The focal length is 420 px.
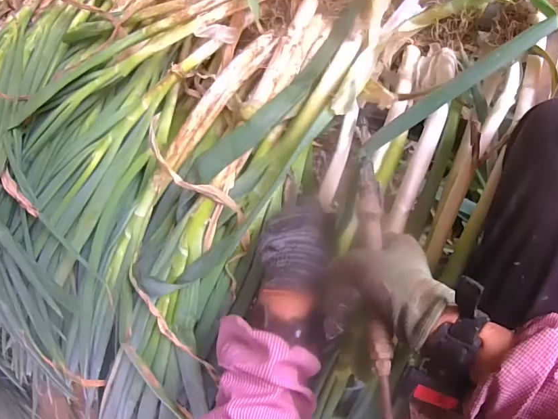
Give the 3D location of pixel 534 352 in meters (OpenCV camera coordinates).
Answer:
(0.172, 0.100, 0.234)

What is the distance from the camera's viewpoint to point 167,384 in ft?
1.761

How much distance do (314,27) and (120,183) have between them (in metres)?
0.343

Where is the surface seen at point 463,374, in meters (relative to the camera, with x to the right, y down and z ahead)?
(0.138, 0.129, 0.279)

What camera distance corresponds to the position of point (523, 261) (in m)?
0.289

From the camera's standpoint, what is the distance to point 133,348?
526mm

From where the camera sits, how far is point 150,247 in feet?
1.895

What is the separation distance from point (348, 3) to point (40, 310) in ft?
2.140

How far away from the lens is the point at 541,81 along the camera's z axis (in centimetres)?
36.9

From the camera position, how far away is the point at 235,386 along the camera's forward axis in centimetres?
38.0

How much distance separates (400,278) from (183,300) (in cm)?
29.2

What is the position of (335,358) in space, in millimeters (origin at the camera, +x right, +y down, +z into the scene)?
(61, 170, 452)

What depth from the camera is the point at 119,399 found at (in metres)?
0.580

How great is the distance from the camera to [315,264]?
16.72 inches

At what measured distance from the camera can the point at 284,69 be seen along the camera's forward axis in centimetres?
48.6

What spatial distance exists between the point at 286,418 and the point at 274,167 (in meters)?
0.291
